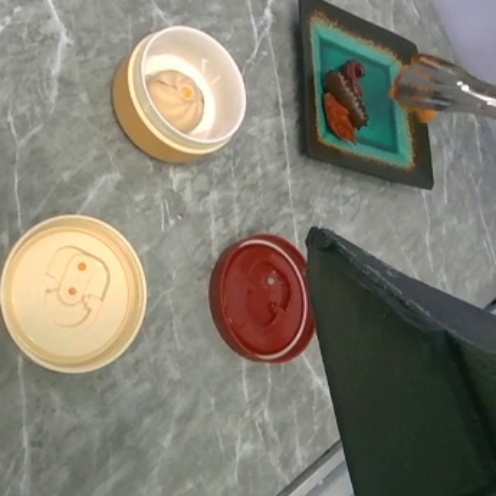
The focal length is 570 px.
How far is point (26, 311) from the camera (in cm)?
41.0
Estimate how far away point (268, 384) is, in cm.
51.1
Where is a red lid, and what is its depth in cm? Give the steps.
Position in the image: (260, 304)
Edge pixels: (251, 235), (268, 361)
Size in pixels = sqrt((268 - 251)**2 + (361 - 235)**2) = 127 px
True size ~ 11.4 cm
Depth = focal length * true size / size in pixels = 570 * 11.4 / 127 = 51.2 cm
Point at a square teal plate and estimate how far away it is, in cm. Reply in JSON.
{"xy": [391, 151], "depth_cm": 67.5}
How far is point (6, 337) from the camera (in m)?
0.405
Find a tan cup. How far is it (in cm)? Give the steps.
Position in the image: (187, 51)
Edge pixels: (149, 37), (208, 154)
Size in pixels = sqrt((208 - 149)**2 + (154 - 37)**2) = 131 px
True size ~ 11.2 cm
Depth = focal length * true size / size in pixels = 570 * 11.2 / 131 = 48.7 cm
